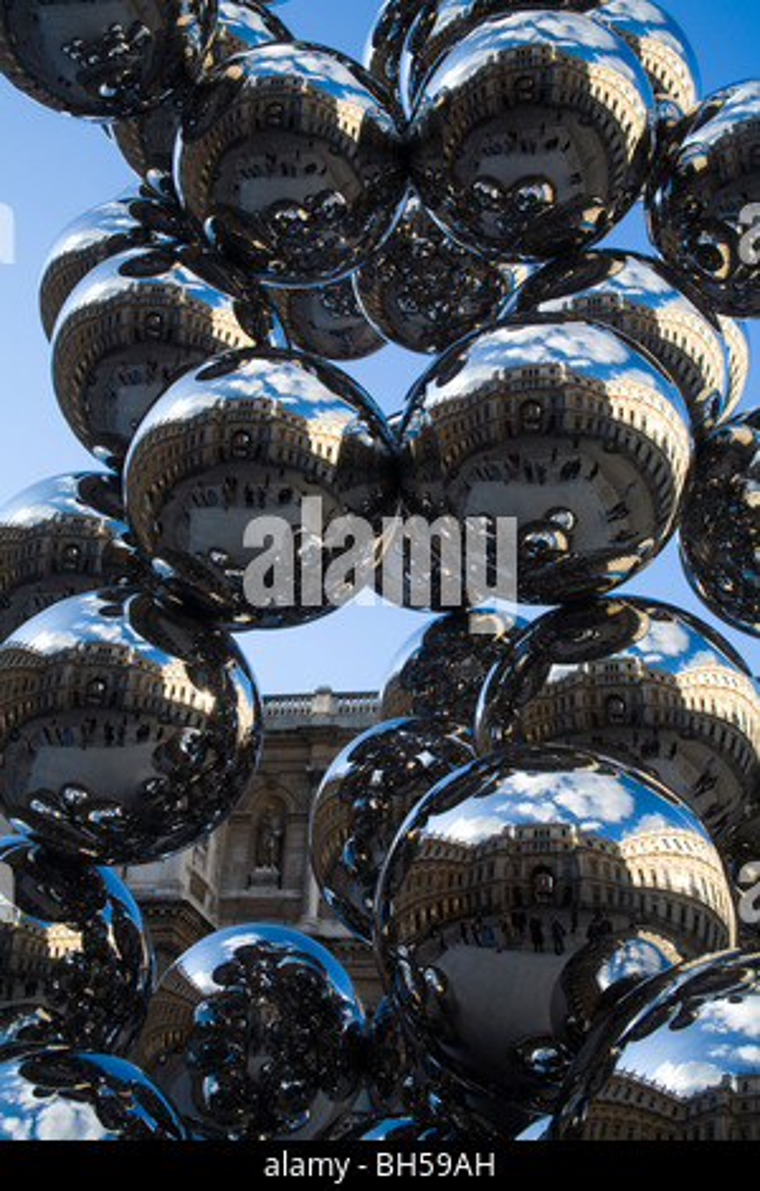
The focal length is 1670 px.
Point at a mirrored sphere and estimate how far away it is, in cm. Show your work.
Position in the image: (538, 913)
Edge pixels: (421, 1045), (654, 781)
Span in pixels = √((654 - 421)² + (1045 - 781)²) = 352 px
Actual span ≈ 98.0 cm
Depth = focal length · actual span / span in pixels = 1670 · 98.0 / 352 = 464.9 cm
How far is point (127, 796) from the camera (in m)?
5.47
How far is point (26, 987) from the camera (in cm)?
568.0
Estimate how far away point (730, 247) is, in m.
6.06
